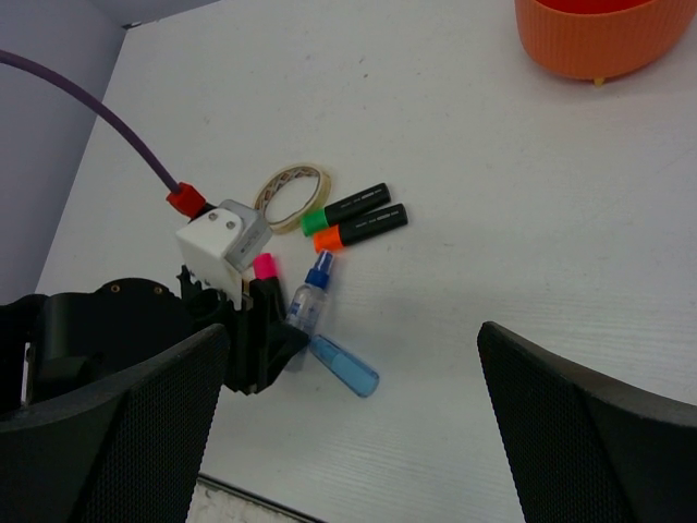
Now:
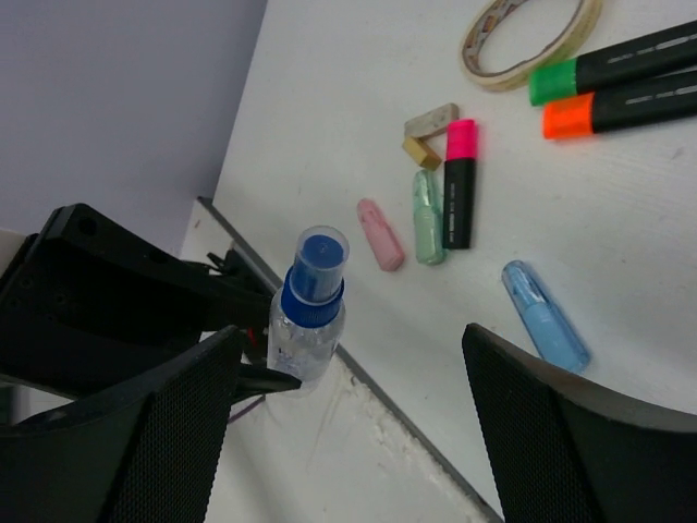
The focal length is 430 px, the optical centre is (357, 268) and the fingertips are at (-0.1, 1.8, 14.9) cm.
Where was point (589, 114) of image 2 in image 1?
[339, 236]
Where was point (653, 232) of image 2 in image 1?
[391, 291]
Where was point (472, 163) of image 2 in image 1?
[276, 279]
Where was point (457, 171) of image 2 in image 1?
[269, 284]
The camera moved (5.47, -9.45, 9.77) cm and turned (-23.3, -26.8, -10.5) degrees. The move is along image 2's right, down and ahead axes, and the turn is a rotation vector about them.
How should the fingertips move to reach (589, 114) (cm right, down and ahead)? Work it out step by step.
In image 1: (339, 236)
Lens distortion: small
Without the rotation = (339, 236) rotated by (23.3, 26.8, 10.5) degrees = (594, 44)
Parallax in y = 44 − 114 = -70 px
Pixels from centre = 44 − 268 = -224 px
Depth = (focal length × move down − pixels from centre × move ahead) / parallax = (430 × (-9.45) − (-224) × 9.77) / (-70) = (-4063.5 − (-2188.48)) / (-70) = -1875.02 / (-70) = 26.8 cm
Right of the camera ≈ 14.8 cm
Down from the camera ≈ -9.6 cm
From the fingertips = (right, down, depth) − fingertips = (14.8, -9.6, 26.8) − (-0.1, 1.8, 14.9) = (14.9, -11.4, 11.9) cm
Between the fingers? no
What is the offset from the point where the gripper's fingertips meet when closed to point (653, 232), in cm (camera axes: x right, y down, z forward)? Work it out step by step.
In image 1: (391, 291)
Lens distortion: small
Without the rotation = (391, 291) rotated by (23.3, 26.8, 10.5) degrees = (644, 125)
Parallax in y = 125 − 232 = -107 px
Pixels from centre = 125 − 268 = -143 px
Depth = (focal length × move down − pixels from centre × move ahead) / parallax = (430 × (-9.45) − (-143) × 9.77) / (-107) = (-4063.5 − (-1397.11)) / (-107) = -2666.39 / (-107) = 24.9 cm
Right of the camera ≈ 17.5 cm
Down from the camera ≈ -2.1 cm
From the fingertips = (right, down, depth) − fingertips = (17.5, -2.1, 24.9) − (-0.1, 1.8, 14.9) = (17.6, -3.9, 10.0) cm
Between the fingers? no
